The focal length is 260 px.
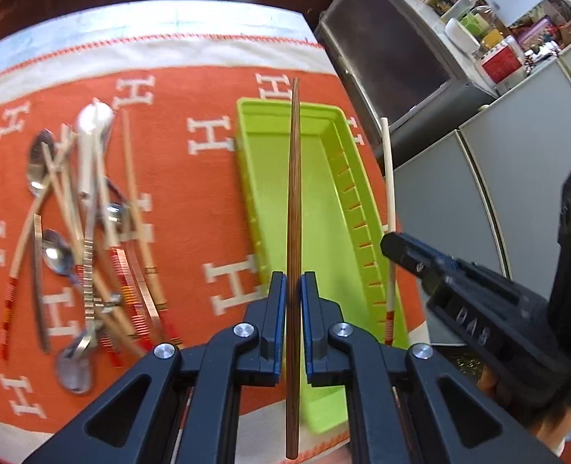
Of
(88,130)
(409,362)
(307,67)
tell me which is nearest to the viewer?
(409,362)

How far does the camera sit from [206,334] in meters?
0.201

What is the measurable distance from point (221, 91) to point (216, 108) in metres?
0.028

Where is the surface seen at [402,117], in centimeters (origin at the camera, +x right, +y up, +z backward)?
(31.4, 30.2, -59.7)

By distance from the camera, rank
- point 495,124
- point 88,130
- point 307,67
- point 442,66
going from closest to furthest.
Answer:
point 88,130
point 307,67
point 495,124
point 442,66

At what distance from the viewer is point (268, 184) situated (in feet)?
0.835

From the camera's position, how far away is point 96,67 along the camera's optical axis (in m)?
0.207

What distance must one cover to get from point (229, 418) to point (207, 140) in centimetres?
24.5

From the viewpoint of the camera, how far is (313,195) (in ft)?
0.889

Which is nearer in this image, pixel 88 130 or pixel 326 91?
pixel 88 130

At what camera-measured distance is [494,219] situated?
0.448 metres

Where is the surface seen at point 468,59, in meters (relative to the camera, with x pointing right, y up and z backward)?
(0.482, 0.441, -0.439)

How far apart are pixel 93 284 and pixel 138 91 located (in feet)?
0.680

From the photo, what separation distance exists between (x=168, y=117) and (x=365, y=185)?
216mm

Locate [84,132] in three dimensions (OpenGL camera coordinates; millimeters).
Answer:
(-195, 89, -179)

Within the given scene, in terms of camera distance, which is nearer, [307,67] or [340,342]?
[340,342]

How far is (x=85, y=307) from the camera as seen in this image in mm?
152

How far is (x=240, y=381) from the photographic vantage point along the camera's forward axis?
0.240 feet

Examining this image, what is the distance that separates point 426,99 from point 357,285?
53.8 cm

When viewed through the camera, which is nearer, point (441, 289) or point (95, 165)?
point (441, 289)

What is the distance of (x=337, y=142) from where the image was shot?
0.271 meters

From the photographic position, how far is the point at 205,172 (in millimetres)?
236

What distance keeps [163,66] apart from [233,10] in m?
0.200
